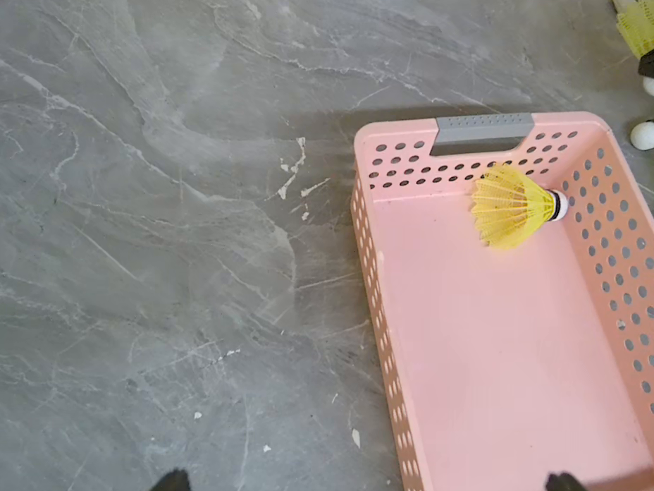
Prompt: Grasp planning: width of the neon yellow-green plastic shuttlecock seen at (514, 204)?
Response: I'd estimate 6 centimetres.

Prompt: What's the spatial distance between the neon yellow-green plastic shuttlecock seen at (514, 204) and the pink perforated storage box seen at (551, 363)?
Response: Around 12 centimetres.

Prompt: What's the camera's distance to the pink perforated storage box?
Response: The pink perforated storage box sits about 37 centimetres away.

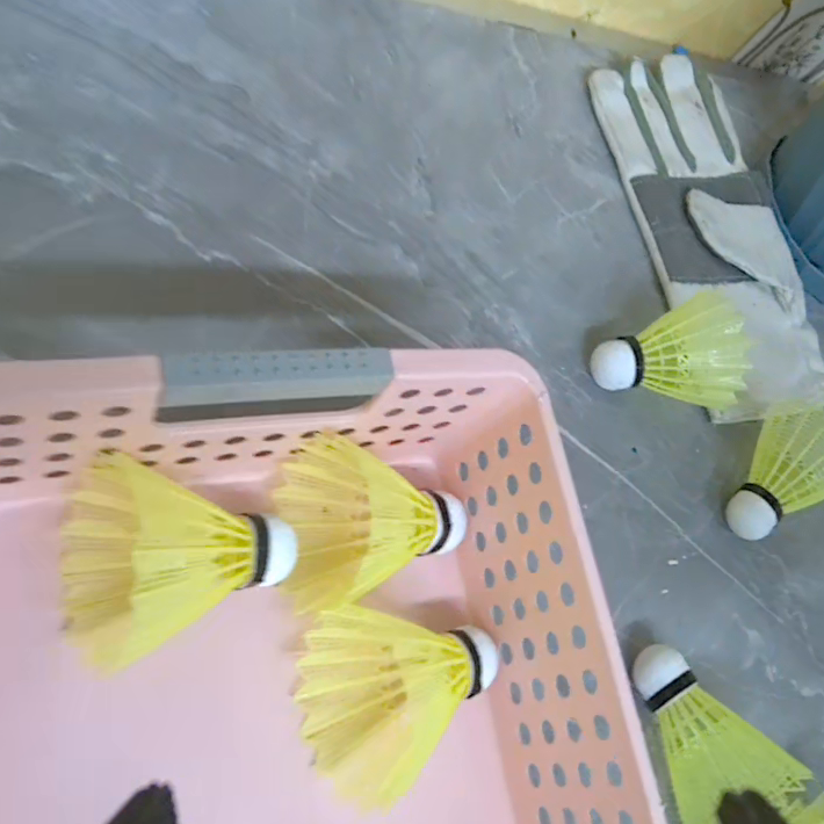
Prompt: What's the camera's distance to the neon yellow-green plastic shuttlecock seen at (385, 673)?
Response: The neon yellow-green plastic shuttlecock seen at (385, 673) sits about 29 centimetres away.

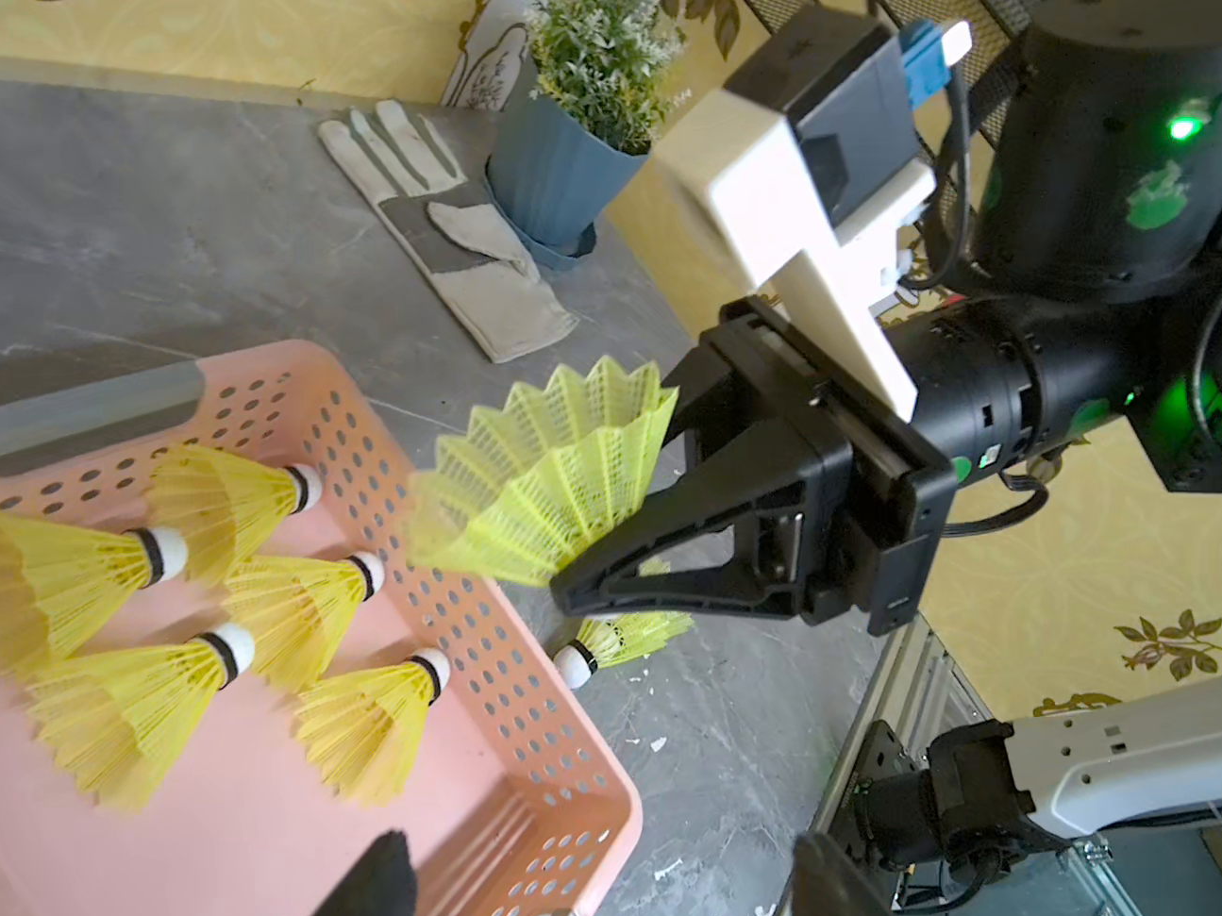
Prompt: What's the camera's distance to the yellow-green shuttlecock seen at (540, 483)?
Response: The yellow-green shuttlecock seen at (540, 483) sits about 15 centimetres away.

